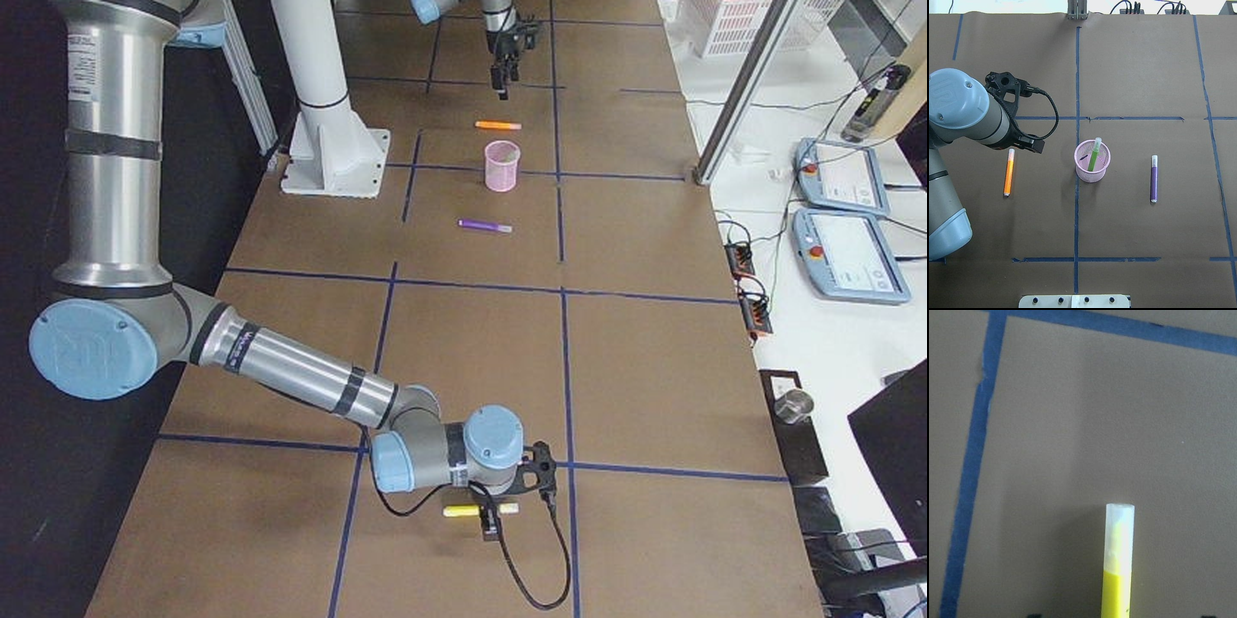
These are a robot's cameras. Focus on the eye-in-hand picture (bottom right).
What's the camera's distance to the yellow pen seen at column 1117, row 567, in inches? Answer: 6.4
Point column 1034, row 366 to the yellow pen seen at column 1117, row 567, how far, in inches? Answer: 4.8
I'd like to know the distance between point column 1083, row 365 and point column 1223, row 345. I need it in inches. Answer: 3.2
please estimate depth for point column 1010, row 399
I need it in inches. Answer: 6.8
How much distance lies between point column 934, row 415 and point column 1138, row 477, point to point, in inches? Answer: 4.8
Measure point column 1010, row 399 to point column 1090, row 455, straight line. I need it in inches. Answer: 2.2
the depth at point column 1034, row 366, in inches? Answer: 6.7
